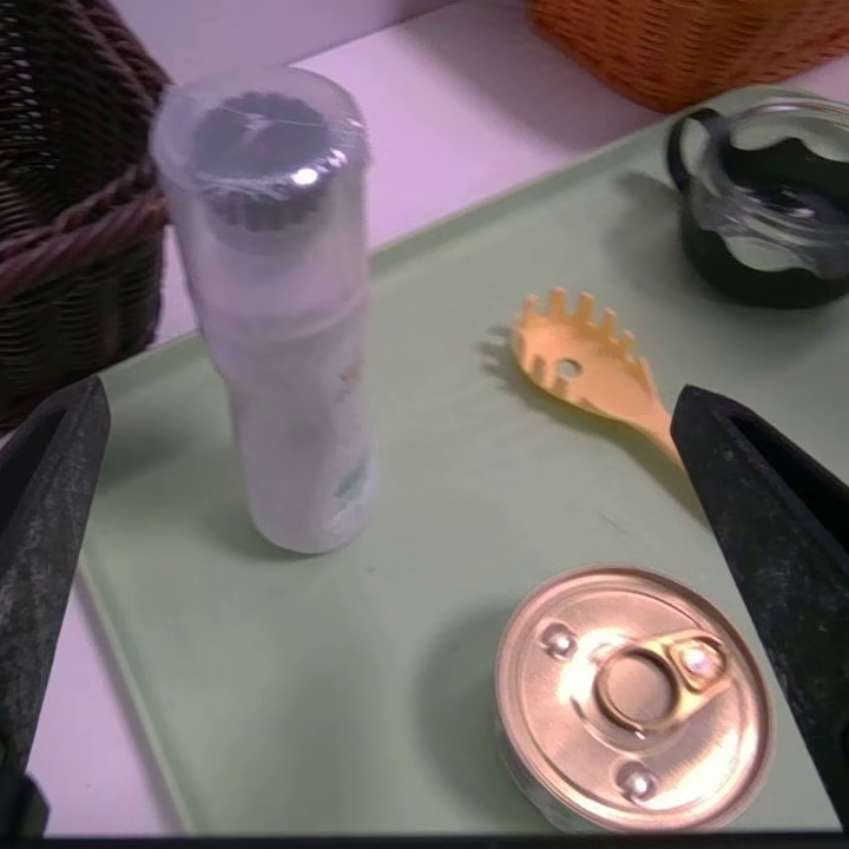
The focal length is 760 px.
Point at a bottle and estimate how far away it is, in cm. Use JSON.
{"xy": [282, 320], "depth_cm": 15.7}
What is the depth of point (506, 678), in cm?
19.3
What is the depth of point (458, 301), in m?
0.312
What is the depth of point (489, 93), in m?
0.394
